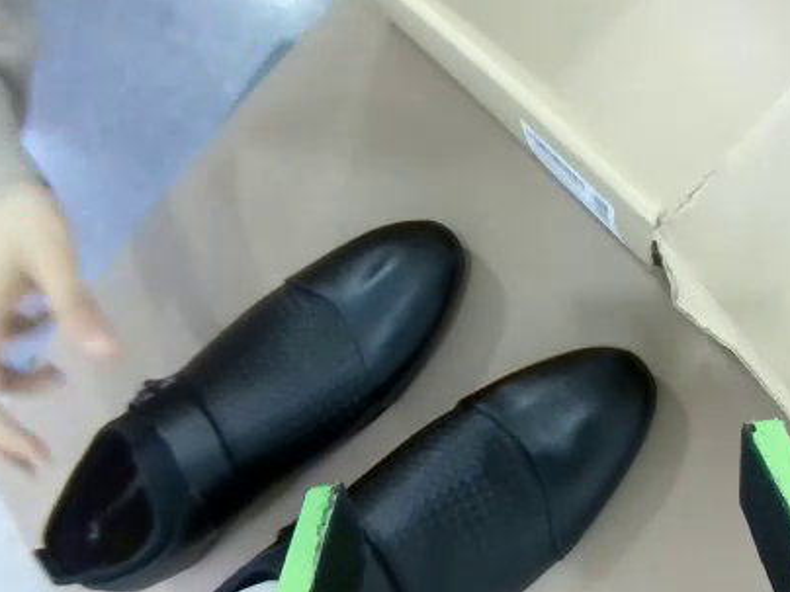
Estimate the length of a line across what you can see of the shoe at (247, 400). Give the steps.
Physical size ≈ 7.1 cm
Edges: (205, 347), (299, 465)
Apparent size = √((299 - 205)² + (465 - 347)²) = 151 px
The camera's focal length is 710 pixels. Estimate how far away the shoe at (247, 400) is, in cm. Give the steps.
Distance from the camera = focal length · physical size / apparent size = 710 · 7.1 / 151 = 33.4 cm
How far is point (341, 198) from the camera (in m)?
0.389
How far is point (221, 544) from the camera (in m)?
0.392
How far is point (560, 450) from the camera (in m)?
0.297
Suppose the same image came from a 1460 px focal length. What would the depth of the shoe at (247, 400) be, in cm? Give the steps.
Distance from the camera = focal length · physical size / apparent size = 1460 · 7.1 / 151 = 68.6 cm
